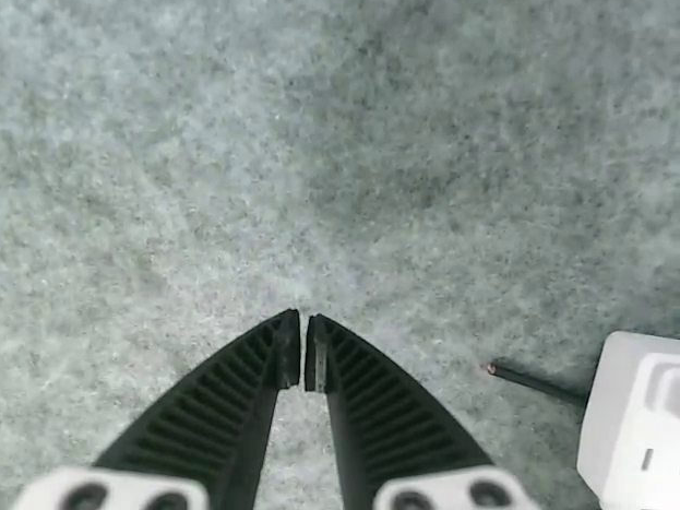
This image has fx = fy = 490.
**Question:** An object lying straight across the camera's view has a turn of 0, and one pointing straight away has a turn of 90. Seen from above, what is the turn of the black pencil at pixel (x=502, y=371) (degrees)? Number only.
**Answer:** 19

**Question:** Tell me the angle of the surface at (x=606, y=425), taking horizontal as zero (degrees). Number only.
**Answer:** 90

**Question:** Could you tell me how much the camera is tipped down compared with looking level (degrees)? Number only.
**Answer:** 70

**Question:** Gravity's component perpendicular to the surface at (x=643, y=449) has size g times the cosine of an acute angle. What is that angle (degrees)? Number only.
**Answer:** 16

